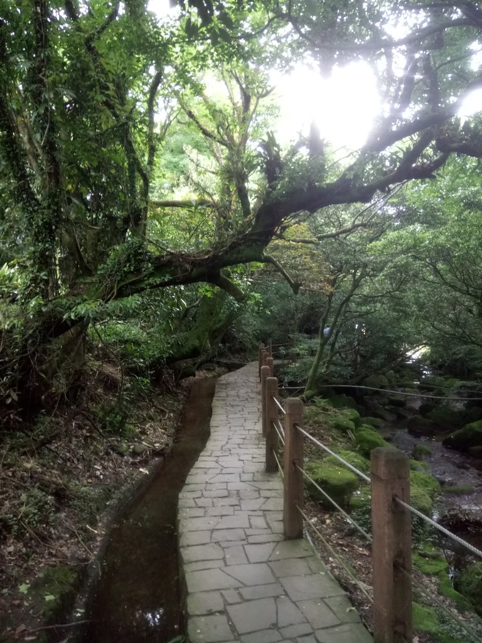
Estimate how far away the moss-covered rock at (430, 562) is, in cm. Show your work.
Edges: (412, 563), (448, 565)
Real size ≈ 35.7 cm
Size in pixels = √((448 - 412)² + (565 - 563)²) = 36 px
Focal length ≈ 450 px
Distance = focal length × real size / size in pixels = 450 × 35.7 / 36 = 446.3 cm
